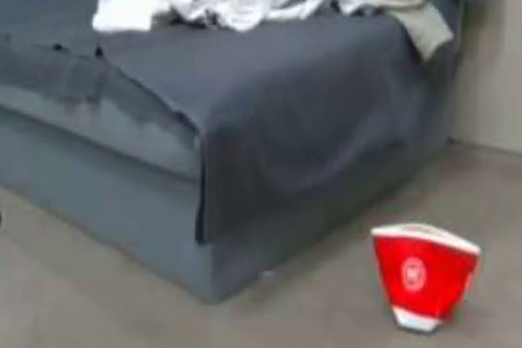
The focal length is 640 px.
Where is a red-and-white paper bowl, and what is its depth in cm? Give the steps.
Location: (424, 272)
Edges: (381, 282), (475, 271)
Size in the image = √((475 - 381)² + (282 - 271)²) = 95 px
Real size ≈ 13.1 cm
Depth = focal length · real size / size in the image = 640 · 13.1 / 95 = 88.3 cm
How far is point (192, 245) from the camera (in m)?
1.023
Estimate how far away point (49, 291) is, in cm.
114.2
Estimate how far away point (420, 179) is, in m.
1.333
